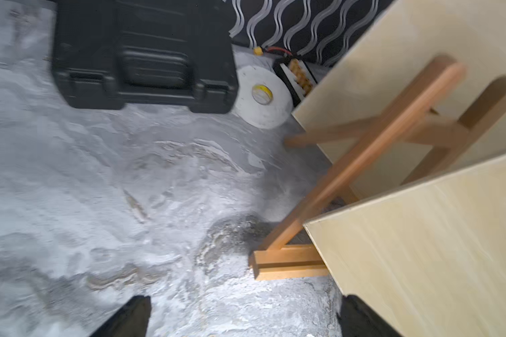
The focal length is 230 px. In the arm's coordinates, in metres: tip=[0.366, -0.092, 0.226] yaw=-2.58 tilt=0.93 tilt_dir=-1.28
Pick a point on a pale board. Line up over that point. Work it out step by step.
Pale board: at (454, 253)
Spot straight below the gripper: (190, 297)
Error right in the image ≈ 0.142 m
Error up in the image ≈ 0.026 m
Image right, in the arm's axes = (cos(yaw), sin(yaw)) = (cos(-2.58), sin(-2.58)) = (-0.846, -0.533)
Image up, in the arm's axes = (-sin(yaw), cos(yaw)) = (0.533, -0.846)
Move = error right × image right + error up × image up = 0.142 × (-0.846, -0.533) + 0.026 × (0.533, -0.846) = (-0.106, -0.098) m
Target = tip + move = (0.366, -0.092) + (-0.106, -0.098) = (0.260, -0.190) m
Length of the move = √((-0.106)² + (-0.098)²) = 0.144 m
Lined up before the move (within 0.02 m)? 0.144 ≥ 0.02, so no
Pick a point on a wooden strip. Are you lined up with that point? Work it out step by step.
Wooden strip: at (441, 75)
Spot straight below the gripper: (190, 297)
Error right in the image ≈ 0.112 m
Error up in the image ≈ 0.120 m
Image right, in the arm's axes = (cos(yaw), sin(yaw)) = (cos(-2.58), sin(-2.58)) = (-0.846, -0.533)
Image up, in the arm's axes = (-sin(yaw), cos(yaw)) = (0.533, -0.846)
Move = error right × image right + error up × image up = 0.112 × (-0.846, -0.533) + 0.120 × (0.533, -0.846) = (-0.031, -0.161) m
Target = tip + move = (0.366, -0.092) + (-0.031, -0.161) = (0.335, -0.253) m
Length of the move = √((-0.031)² + (-0.161)²) = 0.164 m
Lined up (within 0.02 m)? 0.164 ≥ 0.02, so no
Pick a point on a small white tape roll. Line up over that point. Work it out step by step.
Small white tape roll: at (264, 100)
Spot straight below the gripper: (190, 297)
Error right in the image ≈ 0.100 m
Error up in the image ≈ 0.301 m
Image right, in the arm's axes = (cos(yaw), sin(yaw)) = (cos(-2.58), sin(-2.58)) = (-0.846, -0.533)
Image up, in the arm's axes = (-sin(yaw), cos(yaw)) = (0.533, -0.846)
Move = error right × image right + error up × image up = 0.100 × (-0.846, -0.533) + 0.301 × (0.533, -0.846) = (0.076, -0.308) m
Target = tip + move = (0.366, -0.092) + (0.076, -0.308) = (0.442, -0.400) m
Length of the move = √(0.076² + (-0.308)²) = 0.317 m
Lined up before the move (within 0.02 m)? 0.317 ≥ 0.02, so no
